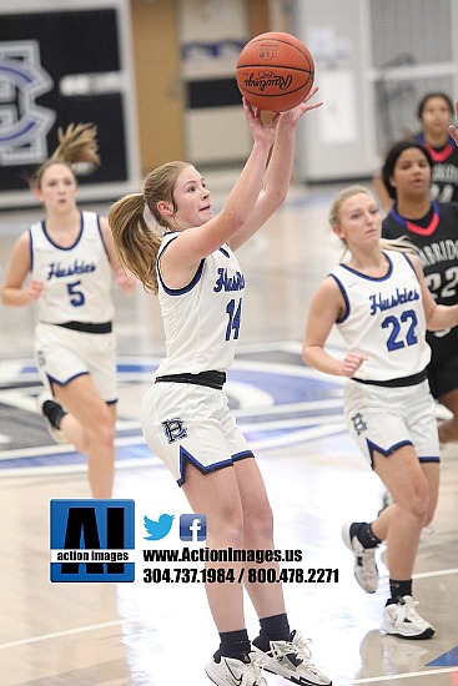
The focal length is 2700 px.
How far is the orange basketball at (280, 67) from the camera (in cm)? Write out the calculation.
Opposite edges: (275, 32), (275, 113)
Physical size: about 28.8 cm
Size in the image = 113 - 32 = 81 px
Distance from the camera = focal length * physical size / size in the image = 2700 * 28.8 / 81 = 960.0 cm
